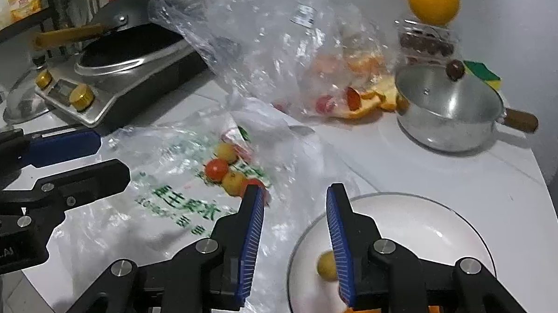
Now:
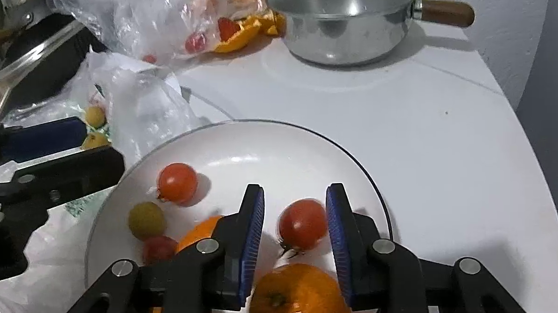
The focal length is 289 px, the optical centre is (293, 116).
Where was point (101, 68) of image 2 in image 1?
[242, 111]
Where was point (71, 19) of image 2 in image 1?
[178, 39]
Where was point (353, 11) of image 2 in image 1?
[453, 105]
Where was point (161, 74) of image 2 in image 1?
[302, 131]
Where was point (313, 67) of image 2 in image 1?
[421, 147]
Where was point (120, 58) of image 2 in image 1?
[259, 105]
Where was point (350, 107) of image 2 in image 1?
[452, 187]
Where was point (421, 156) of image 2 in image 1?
[497, 228]
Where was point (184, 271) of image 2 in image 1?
on the gripper
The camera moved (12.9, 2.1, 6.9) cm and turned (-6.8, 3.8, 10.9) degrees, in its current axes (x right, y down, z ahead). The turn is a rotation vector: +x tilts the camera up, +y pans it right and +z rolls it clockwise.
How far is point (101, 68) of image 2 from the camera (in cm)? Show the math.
Match in image 1: (242, 111)
Lens distortion: too large to triangulate
Depth ~ 26.8 cm
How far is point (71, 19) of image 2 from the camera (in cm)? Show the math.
Match in image 1: (178, 39)
Lens distortion: too large to triangulate
Depth ~ 38.3 cm
